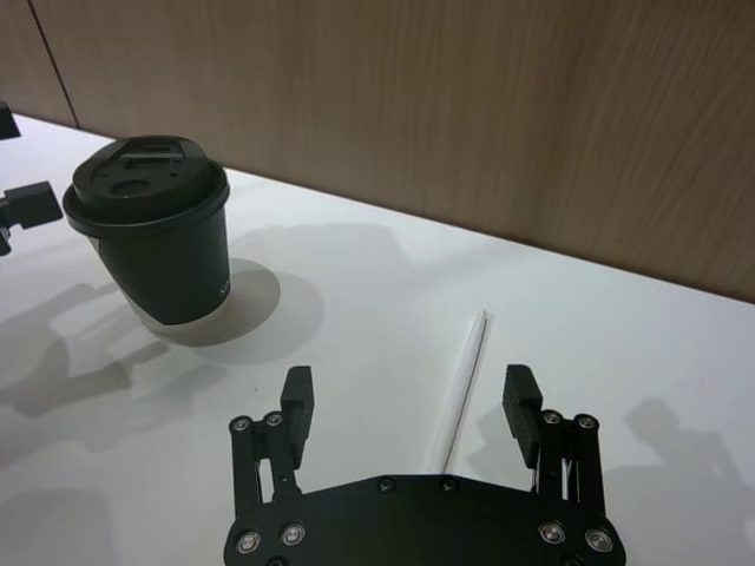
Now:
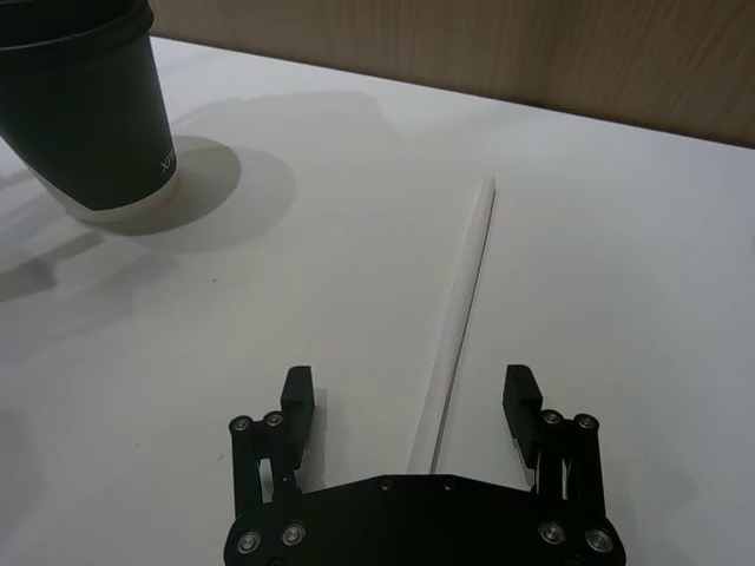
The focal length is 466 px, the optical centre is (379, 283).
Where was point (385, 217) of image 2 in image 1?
[394, 341]
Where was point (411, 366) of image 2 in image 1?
[407, 473]
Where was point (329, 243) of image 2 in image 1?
[348, 361]
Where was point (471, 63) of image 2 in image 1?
[473, 206]
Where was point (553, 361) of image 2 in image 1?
[524, 476]
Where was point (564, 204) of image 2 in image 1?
[544, 335]
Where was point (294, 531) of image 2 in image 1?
on the gripper
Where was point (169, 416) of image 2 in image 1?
[214, 504]
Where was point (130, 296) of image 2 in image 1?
[188, 399]
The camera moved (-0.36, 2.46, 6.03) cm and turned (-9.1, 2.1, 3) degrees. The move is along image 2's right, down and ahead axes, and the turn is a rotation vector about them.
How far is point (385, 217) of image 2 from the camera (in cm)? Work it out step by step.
Same point in image 1: (394, 341)
Lens distortion: small
Corrected for the turn = (394, 341) rotated by (9.1, -2.1, -3) degrees = (378, 266)
Parallax in y = 266 - 217 = 49 px
Pixels from centre = 266 - 283 = -17 px
Depth = (focal length * move down - pixels from centre * move ahead) / parallax = (466 * 2.46 - (-17) * 6.03) / 49 = (1146.36 - (-102.51)) / 49 = 1248.87 / 49 = 25.5 cm
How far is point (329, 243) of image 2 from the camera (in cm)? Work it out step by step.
Same point in image 1: (348, 361)
Lens distortion: small
Corrected for the turn = (348, 361) rotated by (9.1, -2.1, -3) degrees = (333, 288)
Parallax in y = 288 - 243 = 45 px
Pixels from centre = 288 - 283 = 5 px
Depth = (focal length * move down - pixels from centre * move ahead) / parallax = (466 * 2.46 - 5 * 6.03) / 45 = (1146.36 - 30.15) / 45 = 1116.21 / 45 = 24.8 cm
